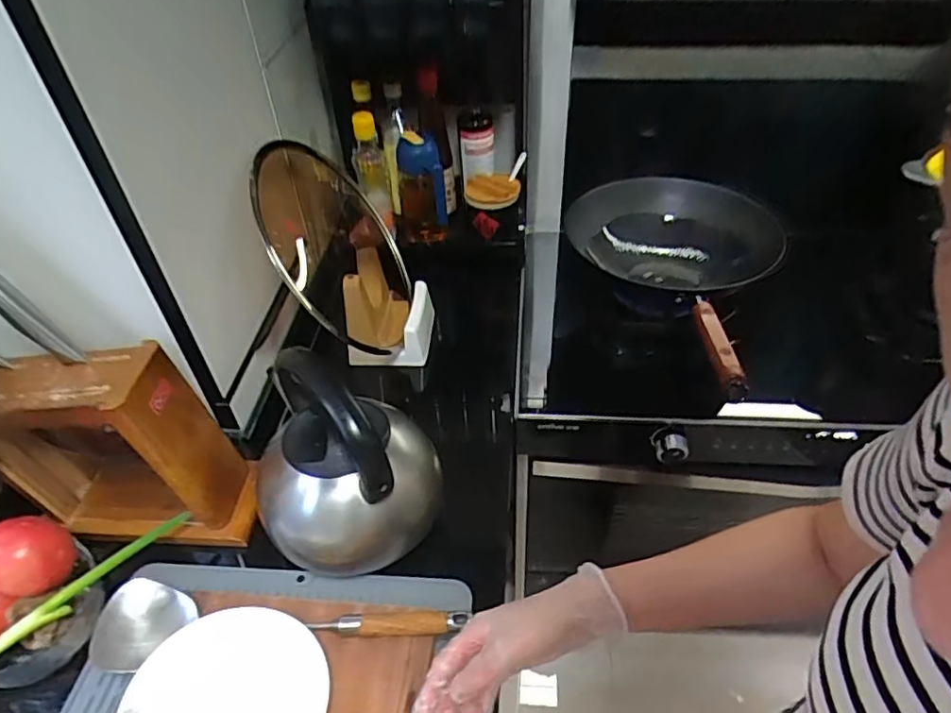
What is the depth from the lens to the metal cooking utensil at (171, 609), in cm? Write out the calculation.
Edges: (88, 659), (468, 613)
True size across the view ≈ 39.9 cm
Size in the image = √((468 - 88)² + (659 - 613)²) = 383 px
Focal length ≈ 610 px
Depth = focal length × true size / size in the image = 610 × 39.9 / 383 = 63.5 cm
